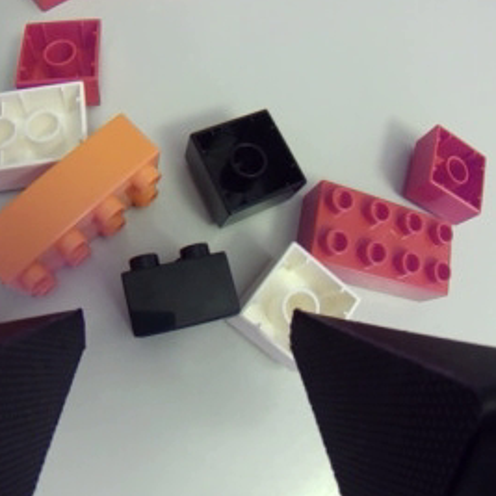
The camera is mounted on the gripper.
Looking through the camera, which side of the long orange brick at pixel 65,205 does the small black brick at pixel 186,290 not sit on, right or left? Left
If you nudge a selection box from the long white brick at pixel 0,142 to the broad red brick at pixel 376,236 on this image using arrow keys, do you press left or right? Right
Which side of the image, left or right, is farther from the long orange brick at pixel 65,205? Right
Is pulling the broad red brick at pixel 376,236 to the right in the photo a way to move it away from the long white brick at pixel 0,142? Yes
